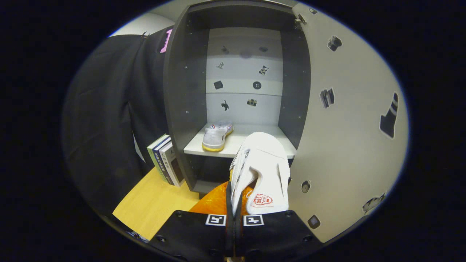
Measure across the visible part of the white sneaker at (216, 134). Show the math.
True span ~ 6.8 cm
Opposite edges: (205, 128), (225, 140)
Span in the image = sqrt((225 - 205)**2 + (140 - 128)**2) = 23 px
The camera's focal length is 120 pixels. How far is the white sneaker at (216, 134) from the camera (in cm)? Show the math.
Depth = focal length * true span / span in the image = 120 * 6.8 / 23 = 35.5 cm
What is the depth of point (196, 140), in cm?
37.6
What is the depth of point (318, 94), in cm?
19.4
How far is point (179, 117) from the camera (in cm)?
30.1
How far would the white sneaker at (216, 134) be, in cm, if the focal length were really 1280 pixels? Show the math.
Depth = focal length * true span / span in the image = 1280 * 6.8 / 23 = 378.4 cm
